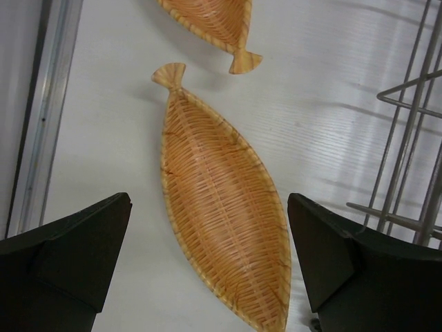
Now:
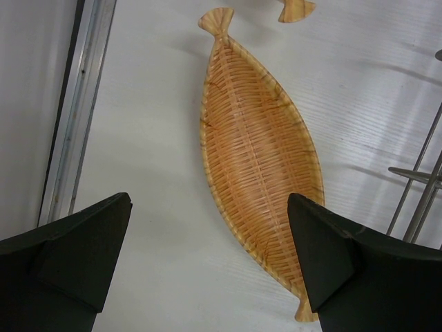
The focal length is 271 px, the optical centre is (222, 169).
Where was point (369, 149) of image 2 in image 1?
[329, 182]
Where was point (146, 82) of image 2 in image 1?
[106, 131]
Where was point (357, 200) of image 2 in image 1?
hidden
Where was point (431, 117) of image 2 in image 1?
[382, 149]
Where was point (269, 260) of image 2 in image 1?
[240, 303]
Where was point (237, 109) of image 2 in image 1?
[199, 153]
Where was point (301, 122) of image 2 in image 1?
[260, 164]
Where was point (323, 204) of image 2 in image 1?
[288, 242]
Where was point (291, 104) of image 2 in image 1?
[249, 147]
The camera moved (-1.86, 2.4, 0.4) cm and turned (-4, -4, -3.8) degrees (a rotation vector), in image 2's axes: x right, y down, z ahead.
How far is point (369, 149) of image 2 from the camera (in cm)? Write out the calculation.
Match in image 1: (329, 182)
Lens distortion: small
Without the rotation = (329, 182) rotated by (4, 4, 3.8) degrees = (351, 171)
Disparity in y = 171 − 149 = 22 px
Pixels from centre = 171 − 169 = 2 px
Depth = (focal length × move down − pixels from centre × move ahead) ÷ disparity = (271 × 2.4 − 2 × 0.4) ÷ 22 = (650.4 − 0.8) ÷ 22 = 649.6 ÷ 22 = 29.5 cm
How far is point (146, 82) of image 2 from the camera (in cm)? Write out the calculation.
Match in image 1: (106, 131)
Lens distortion: small
Without the rotation = (106, 131) rotated by (4, 4, 3.8) degrees = (130, 106)
Disparity in y = 106 − 82 = 24 px
Pixels from centre = 106 − 169 = -63 px
Depth = (focal length × move down − pixels from centre × move ahead) ÷ disparity = (271 × 2.4 − (-63) × 0.4) ÷ 24 = (650.4 − (-25.2)) ÷ 24 = 675.6 ÷ 24 = 28.2 cm
